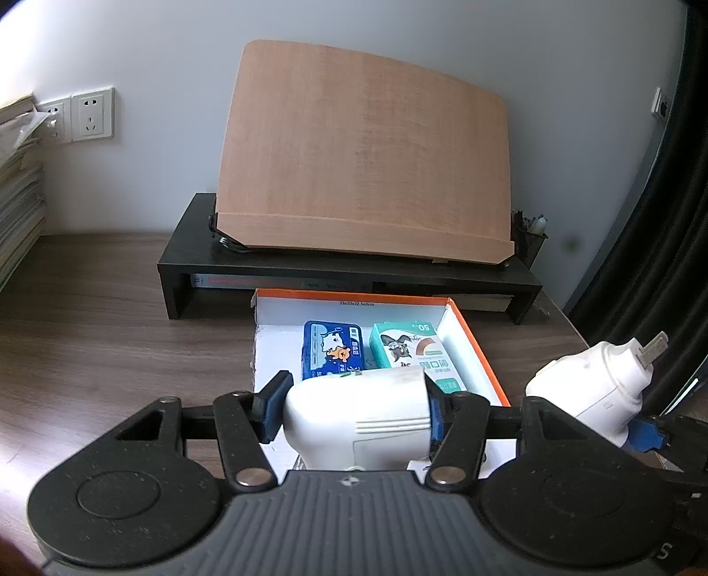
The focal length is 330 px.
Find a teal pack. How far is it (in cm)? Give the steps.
Pixel: (397, 344)
Edge pixels: (371, 332), (452, 363)
Size in pixels = √((452 - 371)² + (363 - 332)²) = 87 px
Real size ≈ 9.1 cm
Depth = focal length · real size / size in pixels = 330 · 9.1 / 87 = 34.5 cm
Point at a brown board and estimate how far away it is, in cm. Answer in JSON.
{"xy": [348, 150], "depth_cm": 35.7}
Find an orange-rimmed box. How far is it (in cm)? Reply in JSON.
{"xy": [283, 313], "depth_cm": 35.4}
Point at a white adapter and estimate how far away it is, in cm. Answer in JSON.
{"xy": [598, 384], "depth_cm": 11.1}
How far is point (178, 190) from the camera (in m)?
0.449
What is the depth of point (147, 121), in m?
0.367
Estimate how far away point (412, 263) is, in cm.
38.2
